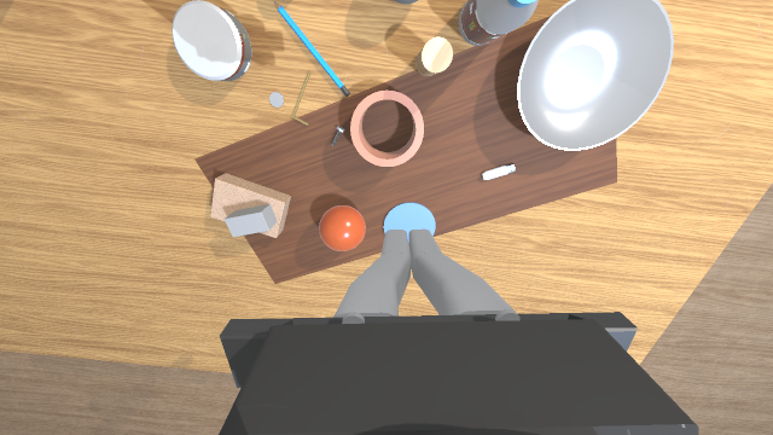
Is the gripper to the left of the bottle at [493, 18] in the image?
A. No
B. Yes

B

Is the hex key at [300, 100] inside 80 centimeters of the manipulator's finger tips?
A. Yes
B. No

A

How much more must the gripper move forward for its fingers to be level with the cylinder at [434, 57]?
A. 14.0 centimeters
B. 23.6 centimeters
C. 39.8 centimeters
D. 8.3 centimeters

B

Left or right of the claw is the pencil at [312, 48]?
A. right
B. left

B

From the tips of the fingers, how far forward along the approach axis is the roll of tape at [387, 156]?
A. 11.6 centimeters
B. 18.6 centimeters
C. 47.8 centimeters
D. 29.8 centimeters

D

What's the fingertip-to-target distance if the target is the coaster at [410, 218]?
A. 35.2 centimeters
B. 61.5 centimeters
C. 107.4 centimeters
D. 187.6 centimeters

A

